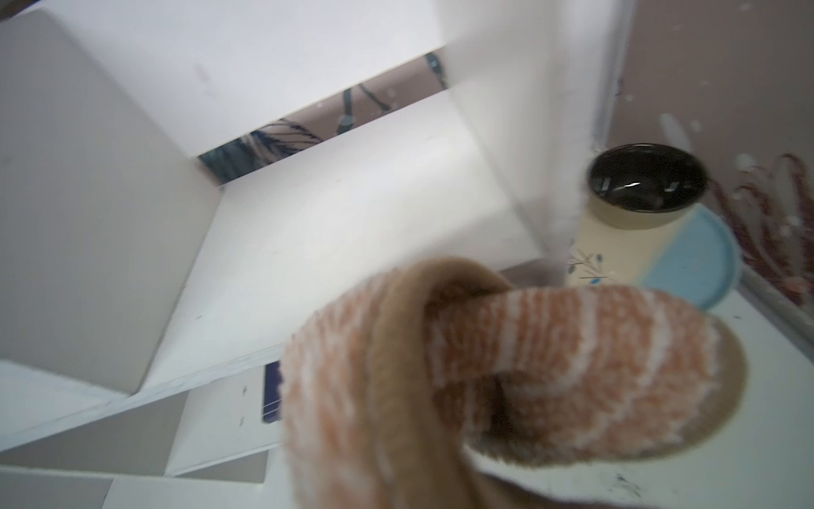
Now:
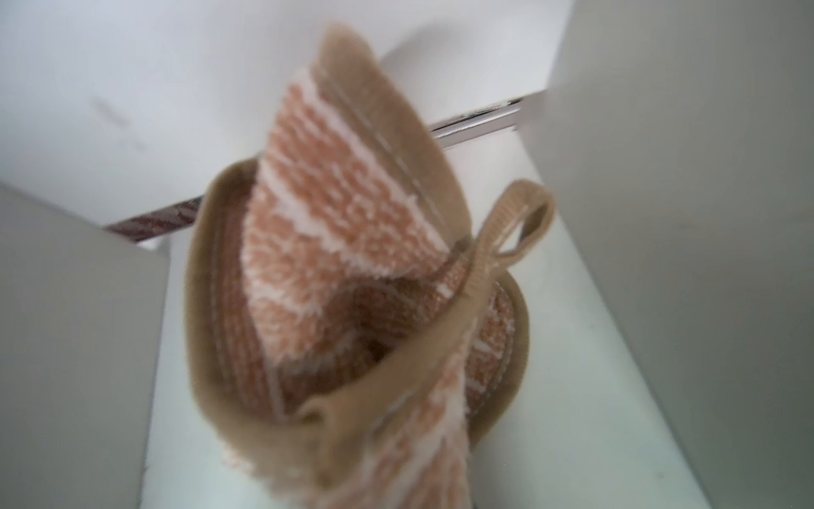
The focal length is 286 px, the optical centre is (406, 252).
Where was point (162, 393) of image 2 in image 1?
[208, 248]
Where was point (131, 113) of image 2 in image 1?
[217, 74]
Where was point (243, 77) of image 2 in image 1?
[267, 50]
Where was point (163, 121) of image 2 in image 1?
[230, 79]
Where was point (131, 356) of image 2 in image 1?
[196, 222]
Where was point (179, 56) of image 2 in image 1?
[239, 40]
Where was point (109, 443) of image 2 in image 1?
[175, 254]
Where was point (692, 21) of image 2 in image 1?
out of view
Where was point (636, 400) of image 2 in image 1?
[498, 205]
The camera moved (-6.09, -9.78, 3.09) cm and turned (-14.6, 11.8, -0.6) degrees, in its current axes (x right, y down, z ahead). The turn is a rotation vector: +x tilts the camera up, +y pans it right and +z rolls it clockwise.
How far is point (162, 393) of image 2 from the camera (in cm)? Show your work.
Same point in image 1: (208, 248)
Lens distortion: small, but non-square pixels can throw off triangulation
Depth by eye ≈ 11.3 cm
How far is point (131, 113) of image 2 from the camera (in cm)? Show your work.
Same point in image 1: (217, 74)
Lens distortion: small, but non-square pixels can throw off triangulation
Depth by eye ≈ 8.0 cm
